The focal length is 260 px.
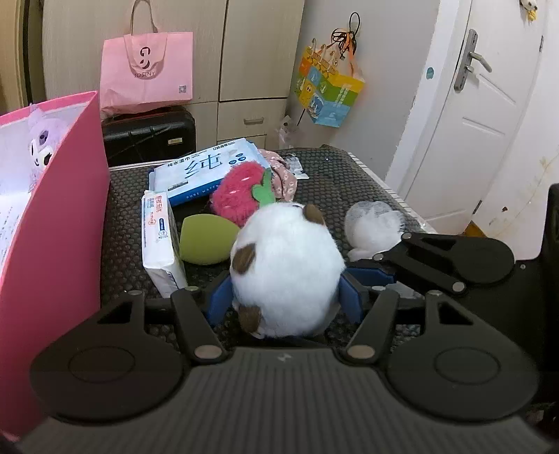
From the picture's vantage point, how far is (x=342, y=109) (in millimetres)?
804

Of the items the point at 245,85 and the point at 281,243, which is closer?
the point at 281,243

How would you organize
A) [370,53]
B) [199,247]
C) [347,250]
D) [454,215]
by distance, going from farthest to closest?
[454,215], [370,53], [347,250], [199,247]

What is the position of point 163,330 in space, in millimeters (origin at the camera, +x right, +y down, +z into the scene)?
(-83, 80, 155)

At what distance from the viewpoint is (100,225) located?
20.1 centimetres

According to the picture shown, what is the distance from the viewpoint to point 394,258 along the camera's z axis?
0.527 ft

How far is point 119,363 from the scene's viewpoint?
0.047 meters

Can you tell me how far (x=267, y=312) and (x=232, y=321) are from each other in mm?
54

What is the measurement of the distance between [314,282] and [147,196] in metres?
0.151

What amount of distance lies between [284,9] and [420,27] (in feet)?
2.011

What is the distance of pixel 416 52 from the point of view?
1.797 ft

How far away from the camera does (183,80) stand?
73.1 centimetres

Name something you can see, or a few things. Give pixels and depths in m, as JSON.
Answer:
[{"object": "black suitcase", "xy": [150, 136], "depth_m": 0.718}, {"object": "red strawberry plush", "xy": [238, 196], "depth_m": 0.212}, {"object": "tissue pack", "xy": [159, 241], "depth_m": 0.162}, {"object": "green egg-shaped sponge", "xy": [206, 241], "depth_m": 0.186}, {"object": "round white plush toy", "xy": [287, 269], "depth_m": 0.132}, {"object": "pink paper bag", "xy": [147, 70], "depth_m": 0.661}]

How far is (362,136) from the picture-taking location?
2.683ft

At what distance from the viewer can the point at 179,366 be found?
0.049m

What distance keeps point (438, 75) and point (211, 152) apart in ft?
2.256

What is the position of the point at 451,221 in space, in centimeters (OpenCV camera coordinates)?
(91.8, 3.6, 120.3)

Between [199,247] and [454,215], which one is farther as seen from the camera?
[454,215]
